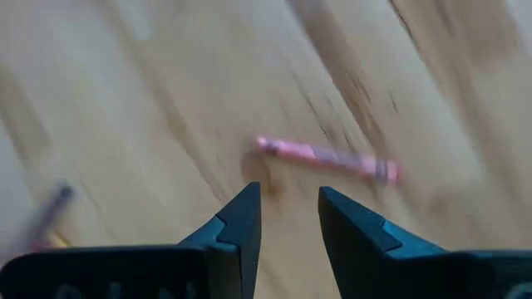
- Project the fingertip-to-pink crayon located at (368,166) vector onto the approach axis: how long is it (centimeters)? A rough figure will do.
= 4
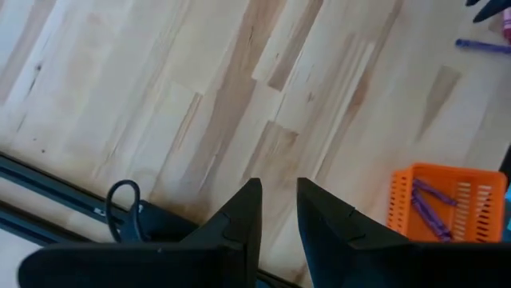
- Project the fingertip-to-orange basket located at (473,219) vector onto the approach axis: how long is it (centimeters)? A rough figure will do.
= 17
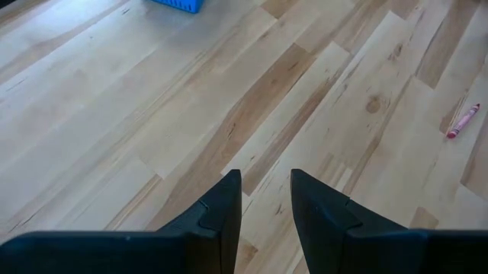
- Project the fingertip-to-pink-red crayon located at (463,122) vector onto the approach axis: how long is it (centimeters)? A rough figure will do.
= 27
